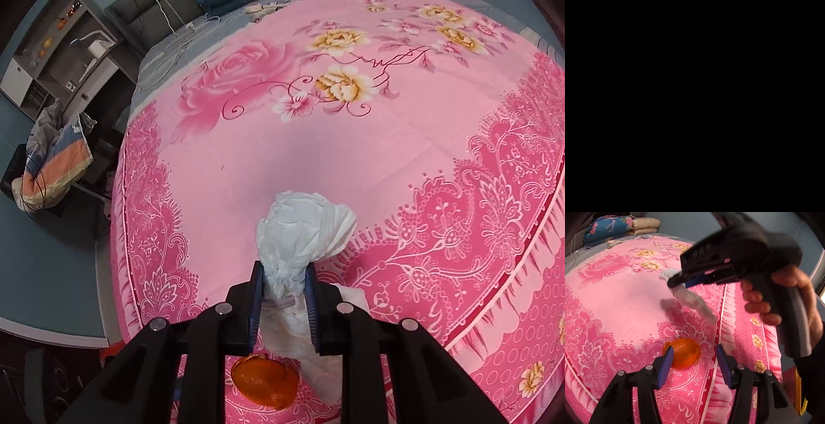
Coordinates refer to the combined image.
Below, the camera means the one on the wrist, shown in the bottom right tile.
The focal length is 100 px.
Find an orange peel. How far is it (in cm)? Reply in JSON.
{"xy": [686, 353], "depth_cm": 14.1}
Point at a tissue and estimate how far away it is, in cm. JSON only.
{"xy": [693, 300], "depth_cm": 14.5}
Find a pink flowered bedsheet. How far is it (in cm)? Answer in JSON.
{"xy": [622, 296], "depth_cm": 19.1}
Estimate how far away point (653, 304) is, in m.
0.212
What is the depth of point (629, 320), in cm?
16.7
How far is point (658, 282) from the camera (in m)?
0.269
